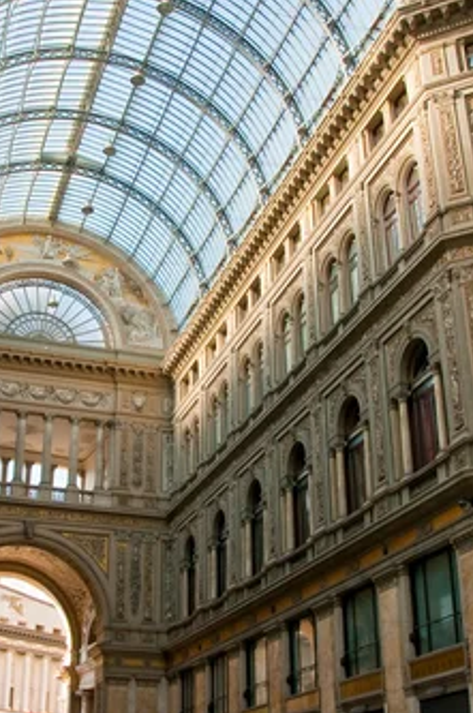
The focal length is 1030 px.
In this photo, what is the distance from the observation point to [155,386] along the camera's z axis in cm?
4432

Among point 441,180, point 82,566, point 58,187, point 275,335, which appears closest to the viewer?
point 441,180

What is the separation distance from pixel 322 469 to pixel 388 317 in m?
4.91

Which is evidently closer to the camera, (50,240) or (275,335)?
(275,335)

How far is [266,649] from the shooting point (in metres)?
29.9

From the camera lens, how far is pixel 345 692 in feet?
80.7

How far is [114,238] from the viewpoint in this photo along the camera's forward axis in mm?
48507

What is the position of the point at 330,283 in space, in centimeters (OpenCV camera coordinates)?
(269, -208, 2994)

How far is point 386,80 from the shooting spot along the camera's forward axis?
27267 millimetres

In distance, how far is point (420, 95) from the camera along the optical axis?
82.7 ft

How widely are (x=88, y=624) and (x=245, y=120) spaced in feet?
72.5

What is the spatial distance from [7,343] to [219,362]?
981 cm

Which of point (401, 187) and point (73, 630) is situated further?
point (73, 630)

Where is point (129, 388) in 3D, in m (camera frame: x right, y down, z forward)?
(-4.59, 1.38, 43.95)

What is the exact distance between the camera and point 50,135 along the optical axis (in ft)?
149

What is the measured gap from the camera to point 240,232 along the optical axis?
4076 centimetres

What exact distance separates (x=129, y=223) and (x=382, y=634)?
93.8ft

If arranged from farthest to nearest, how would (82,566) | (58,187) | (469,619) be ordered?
(58,187)
(82,566)
(469,619)

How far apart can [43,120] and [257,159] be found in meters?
11.1

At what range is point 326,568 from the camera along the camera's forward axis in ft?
86.9

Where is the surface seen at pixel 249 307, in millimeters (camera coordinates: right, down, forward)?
(439, -1725, 36505)

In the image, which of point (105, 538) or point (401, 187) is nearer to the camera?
point (401, 187)

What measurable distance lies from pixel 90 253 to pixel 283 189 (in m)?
17.5
